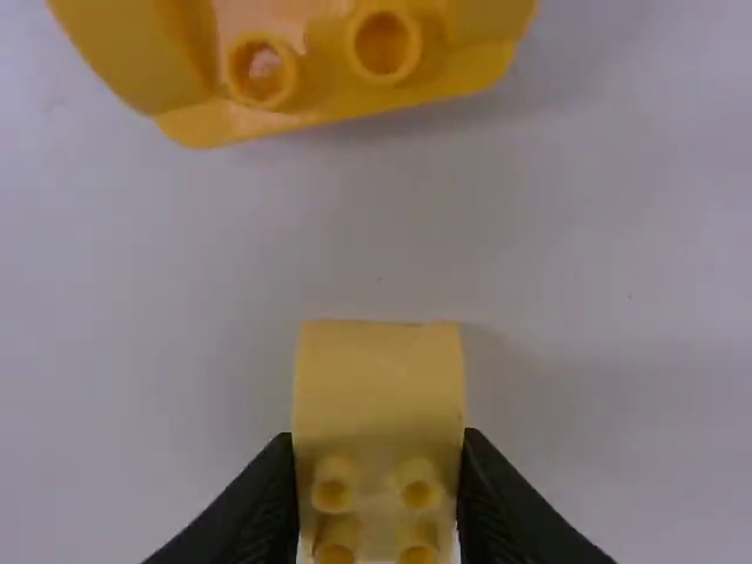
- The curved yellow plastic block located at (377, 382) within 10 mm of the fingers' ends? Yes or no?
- no
